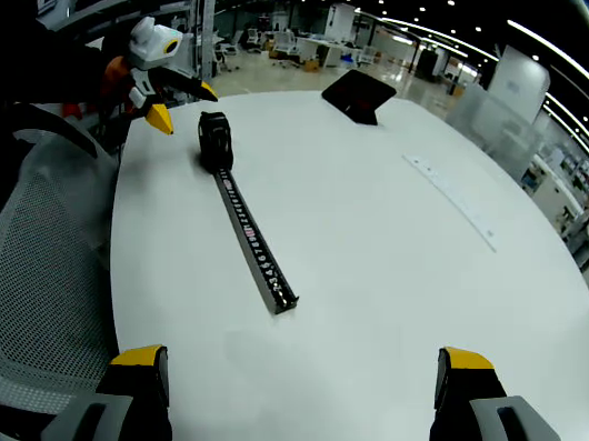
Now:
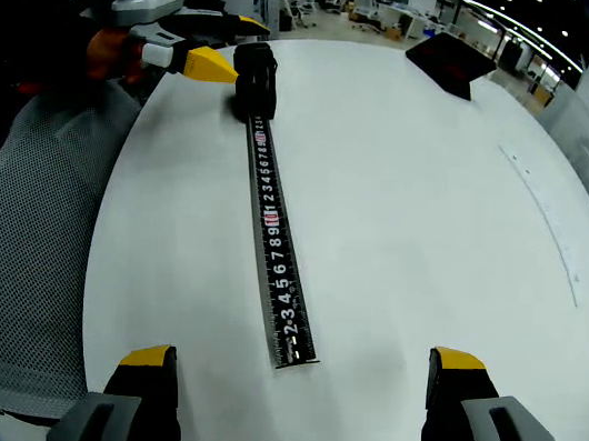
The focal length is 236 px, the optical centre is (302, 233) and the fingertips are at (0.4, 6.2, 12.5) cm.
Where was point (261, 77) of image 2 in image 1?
[222, 140]
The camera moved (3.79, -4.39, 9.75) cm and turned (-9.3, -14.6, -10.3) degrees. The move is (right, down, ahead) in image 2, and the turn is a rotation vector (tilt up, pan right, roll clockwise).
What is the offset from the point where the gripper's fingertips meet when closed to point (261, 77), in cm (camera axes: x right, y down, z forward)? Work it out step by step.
Match in image 1: (222, 140)
Lens distortion: large, but it has little effect on this depth
With the camera's turn undone = (222, 140) rotated by (9.3, 14.6, 10.3) degrees = (303, 89)
Disparity in x = 303 - 261 = 42 px
Pixels from centre = 303 - 302 = 1 px
Depth = (focal length · move right - pixels from centre · move ahead) / disparity = (236 · 3.79 - 1 · 9.75) / 42 = (894.44 - 9.75) / 42 = 884.69 / 42 = 21.1 cm
Right of the camera ≈ -4.4 cm
Down from the camera ≈ -16.9 cm
Offset = (right, down, depth) - fingertips = (-4.4, -16.9, 21.1) - (0.4, 6.2, 12.5) = (-4.8, -23.1, 8.6) cm
Between the fingers? no
